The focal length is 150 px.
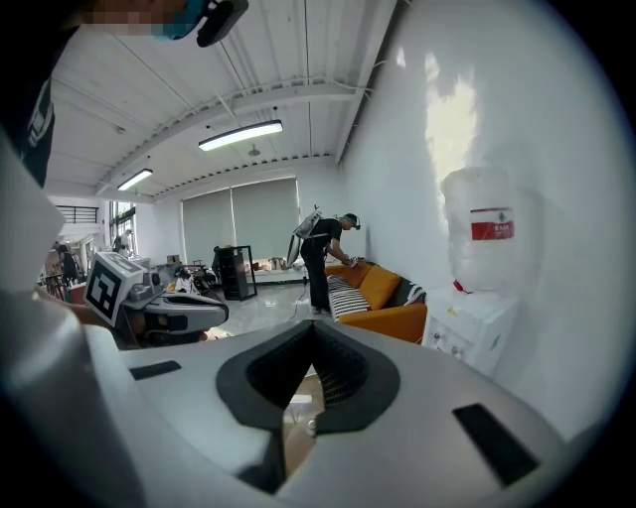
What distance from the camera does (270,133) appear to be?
2.097 metres

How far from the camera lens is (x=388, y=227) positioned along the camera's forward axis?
155.1 cm

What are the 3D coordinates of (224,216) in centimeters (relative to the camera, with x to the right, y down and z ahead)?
(-241.0, -88.4, 349.3)

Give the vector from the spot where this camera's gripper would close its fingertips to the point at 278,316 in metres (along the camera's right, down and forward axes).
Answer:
(-0.561, 0.911, 1.980)

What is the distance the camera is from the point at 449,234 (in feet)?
1.626

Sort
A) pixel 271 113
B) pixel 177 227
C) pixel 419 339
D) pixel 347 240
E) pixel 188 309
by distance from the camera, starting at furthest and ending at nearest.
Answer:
pixel 177 227
pixel 347 240
pixel 271 113
pixel 419 339
pixel 188 309

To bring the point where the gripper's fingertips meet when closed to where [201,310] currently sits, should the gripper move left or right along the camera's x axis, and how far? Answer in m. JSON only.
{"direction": "left", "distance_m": 0.126}

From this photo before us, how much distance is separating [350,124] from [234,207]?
125.37 inches

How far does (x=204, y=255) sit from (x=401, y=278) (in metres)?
4.504

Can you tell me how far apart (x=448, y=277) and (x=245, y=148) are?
3.455m

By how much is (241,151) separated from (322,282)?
288.2cm

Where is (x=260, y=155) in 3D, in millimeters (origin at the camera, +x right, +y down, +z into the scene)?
(-1188, -2020, 2759)

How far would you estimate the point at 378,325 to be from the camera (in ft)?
3.222

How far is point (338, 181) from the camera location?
3242mm

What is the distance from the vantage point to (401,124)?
0.932 metres

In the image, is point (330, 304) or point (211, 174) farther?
point (211, 174)

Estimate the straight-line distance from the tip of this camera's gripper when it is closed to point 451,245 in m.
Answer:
0.673

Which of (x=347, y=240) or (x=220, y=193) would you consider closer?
(x=347, y=240)

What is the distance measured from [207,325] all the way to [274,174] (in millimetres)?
3764

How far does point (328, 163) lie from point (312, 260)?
8.355 ft

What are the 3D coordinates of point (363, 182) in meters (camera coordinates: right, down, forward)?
(0.688, -1.033, 2.091)

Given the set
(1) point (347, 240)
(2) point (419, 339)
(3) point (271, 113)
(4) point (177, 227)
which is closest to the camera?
(2) point (419, 339)

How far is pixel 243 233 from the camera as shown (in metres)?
3.540

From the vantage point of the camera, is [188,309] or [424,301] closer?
[188,309]

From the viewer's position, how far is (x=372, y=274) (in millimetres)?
1617

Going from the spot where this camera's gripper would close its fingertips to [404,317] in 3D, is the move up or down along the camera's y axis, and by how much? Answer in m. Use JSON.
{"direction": "down", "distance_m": 0.451}

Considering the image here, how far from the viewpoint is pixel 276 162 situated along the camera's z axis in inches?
124.30
